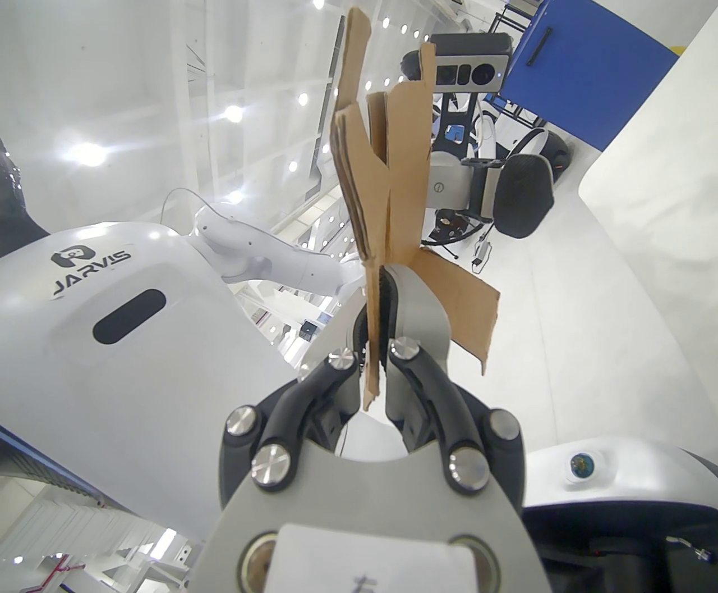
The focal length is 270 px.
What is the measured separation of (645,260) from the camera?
0.29 meters

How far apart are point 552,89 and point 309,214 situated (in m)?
6.50

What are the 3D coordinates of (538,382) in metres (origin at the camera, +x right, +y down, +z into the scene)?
(0.803, 0.463, 1.232)

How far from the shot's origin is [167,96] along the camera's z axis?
3.10m

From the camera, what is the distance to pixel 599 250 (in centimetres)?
129.6

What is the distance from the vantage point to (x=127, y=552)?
297.2cm

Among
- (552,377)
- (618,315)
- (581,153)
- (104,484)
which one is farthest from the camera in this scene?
(581,153)

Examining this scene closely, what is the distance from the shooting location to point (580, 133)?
3.669 feet

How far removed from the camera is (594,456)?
0.49 meters

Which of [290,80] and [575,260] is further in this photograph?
[290,80]

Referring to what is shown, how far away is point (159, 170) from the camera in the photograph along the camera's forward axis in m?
3.49

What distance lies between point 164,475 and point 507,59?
0.46 meters

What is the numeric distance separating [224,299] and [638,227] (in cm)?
52.5

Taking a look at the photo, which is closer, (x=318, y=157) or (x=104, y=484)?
(x=104, y=484)

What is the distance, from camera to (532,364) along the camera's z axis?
1.33m

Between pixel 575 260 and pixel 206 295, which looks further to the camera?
pixel 575 260

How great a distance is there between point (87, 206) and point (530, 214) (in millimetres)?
4371

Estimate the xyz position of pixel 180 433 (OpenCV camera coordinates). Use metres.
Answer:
(-0.178, 0.145, 0.245)

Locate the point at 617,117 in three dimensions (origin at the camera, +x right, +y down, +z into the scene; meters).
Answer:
(1.022, -0.670, 1.034)

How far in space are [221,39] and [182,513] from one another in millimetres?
4931

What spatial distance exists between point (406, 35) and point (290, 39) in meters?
3.12

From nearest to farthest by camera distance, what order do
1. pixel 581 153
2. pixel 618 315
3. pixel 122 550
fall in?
pixel 618 315 < pixel 581 153 < pixel 122 550

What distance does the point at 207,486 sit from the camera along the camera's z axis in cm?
24.6
